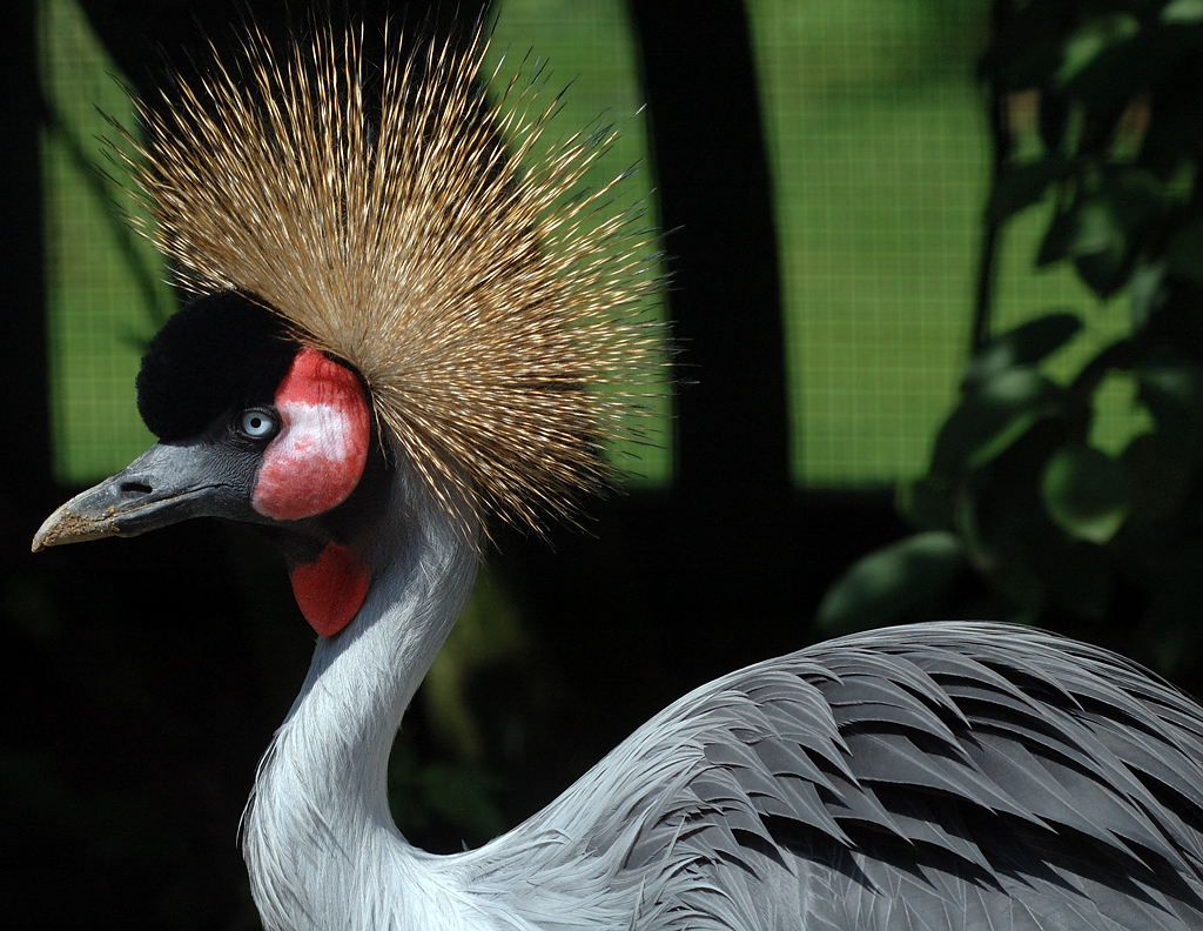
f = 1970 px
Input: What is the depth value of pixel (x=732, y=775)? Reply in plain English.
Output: Maybe 54.4 centimeters.
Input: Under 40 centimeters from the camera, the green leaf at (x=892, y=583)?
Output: No.
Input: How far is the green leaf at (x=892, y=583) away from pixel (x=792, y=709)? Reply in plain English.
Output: Estimated: 18.3 centimeters.
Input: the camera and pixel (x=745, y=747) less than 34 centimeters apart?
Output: No.
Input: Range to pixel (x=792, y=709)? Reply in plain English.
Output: I'd say 55.6 centimeters.
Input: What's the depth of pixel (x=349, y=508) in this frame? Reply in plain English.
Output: Roughly 56.1 centimeters.
